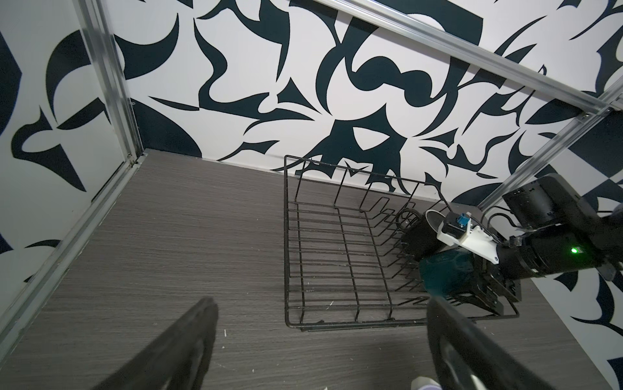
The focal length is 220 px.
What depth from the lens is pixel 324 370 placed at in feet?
1.137

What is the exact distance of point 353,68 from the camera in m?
0.492

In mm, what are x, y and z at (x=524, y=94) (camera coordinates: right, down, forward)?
(583, -245, 608)

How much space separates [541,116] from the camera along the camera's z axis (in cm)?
66.5

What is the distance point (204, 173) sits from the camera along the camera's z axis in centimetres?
53.3

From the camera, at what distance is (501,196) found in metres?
0.845

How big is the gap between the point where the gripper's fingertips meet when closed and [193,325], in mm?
48

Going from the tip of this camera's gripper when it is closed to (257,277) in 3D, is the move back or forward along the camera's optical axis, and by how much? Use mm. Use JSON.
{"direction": "forward", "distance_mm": 311}

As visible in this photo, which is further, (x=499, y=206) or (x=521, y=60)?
(x=499, y=206)

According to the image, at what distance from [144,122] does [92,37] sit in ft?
0.540

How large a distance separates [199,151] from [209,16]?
0.286m

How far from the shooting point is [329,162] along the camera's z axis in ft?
2.128

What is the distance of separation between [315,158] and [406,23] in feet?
1.156

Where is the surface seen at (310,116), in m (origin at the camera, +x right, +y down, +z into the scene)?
(-0.017, -0.168, 0.550)

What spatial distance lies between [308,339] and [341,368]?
0.068 meters

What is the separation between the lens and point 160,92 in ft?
1.502

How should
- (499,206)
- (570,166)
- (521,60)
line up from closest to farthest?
(521,60) < (570,166) < (499,206)

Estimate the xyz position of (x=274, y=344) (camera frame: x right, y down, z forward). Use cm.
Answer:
(-6.9, 23.4, 34.5)

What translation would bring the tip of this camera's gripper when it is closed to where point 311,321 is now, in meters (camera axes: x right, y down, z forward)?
(-0.010, 0.173, 0.292)

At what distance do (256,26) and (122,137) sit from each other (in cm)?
36.4

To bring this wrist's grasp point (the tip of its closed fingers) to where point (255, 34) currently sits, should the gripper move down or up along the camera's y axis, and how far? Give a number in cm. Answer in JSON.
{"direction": "up", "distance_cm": 32.9}

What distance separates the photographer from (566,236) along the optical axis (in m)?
0.290

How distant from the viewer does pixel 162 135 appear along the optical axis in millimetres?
519

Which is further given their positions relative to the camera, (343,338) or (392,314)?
(392,314)

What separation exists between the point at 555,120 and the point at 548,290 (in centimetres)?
50.9

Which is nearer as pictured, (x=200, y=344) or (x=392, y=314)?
(x=200, y=344)

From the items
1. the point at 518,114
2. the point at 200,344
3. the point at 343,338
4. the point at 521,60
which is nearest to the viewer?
the point at 200,344
